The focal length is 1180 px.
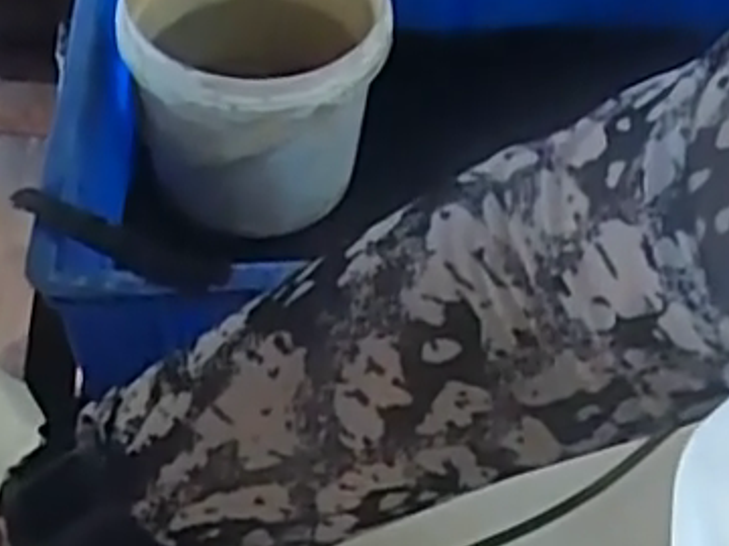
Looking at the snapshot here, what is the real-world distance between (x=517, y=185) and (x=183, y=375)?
0.113 meters

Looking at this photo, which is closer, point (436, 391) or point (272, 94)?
point (436, 391)

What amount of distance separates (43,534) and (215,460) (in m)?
0.057

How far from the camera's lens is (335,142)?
714 millimetres

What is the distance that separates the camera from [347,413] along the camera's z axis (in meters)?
0.326

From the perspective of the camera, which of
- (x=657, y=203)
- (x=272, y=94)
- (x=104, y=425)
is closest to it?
(x=657, y=203)

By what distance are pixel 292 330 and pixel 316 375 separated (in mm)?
15

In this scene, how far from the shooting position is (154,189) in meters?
0.764

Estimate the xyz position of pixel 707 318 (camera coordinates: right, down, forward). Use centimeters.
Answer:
(7.7, 1.0, 27.8)

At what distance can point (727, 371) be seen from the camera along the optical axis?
0.956 feet

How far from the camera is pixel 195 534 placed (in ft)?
1.129

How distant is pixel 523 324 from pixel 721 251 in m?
0.060

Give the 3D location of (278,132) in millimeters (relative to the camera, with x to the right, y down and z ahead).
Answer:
(-49, -80, 670)

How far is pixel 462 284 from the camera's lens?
315mm

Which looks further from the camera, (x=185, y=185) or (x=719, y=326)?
(x=185, y=185)

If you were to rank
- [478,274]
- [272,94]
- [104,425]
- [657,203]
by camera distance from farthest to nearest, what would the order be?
1. [272,94]
2. [104,425]
3. [478,274]
4. [657,203]

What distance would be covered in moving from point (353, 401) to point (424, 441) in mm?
24

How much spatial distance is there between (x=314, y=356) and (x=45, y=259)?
309 mm

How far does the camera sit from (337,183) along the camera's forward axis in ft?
2.500

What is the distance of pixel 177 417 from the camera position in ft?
1.118

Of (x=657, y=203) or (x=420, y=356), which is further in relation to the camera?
(x=420, y=356)

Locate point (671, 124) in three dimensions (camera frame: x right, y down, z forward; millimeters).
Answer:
(70, -35, 280)

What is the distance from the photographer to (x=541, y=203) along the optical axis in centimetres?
30.4
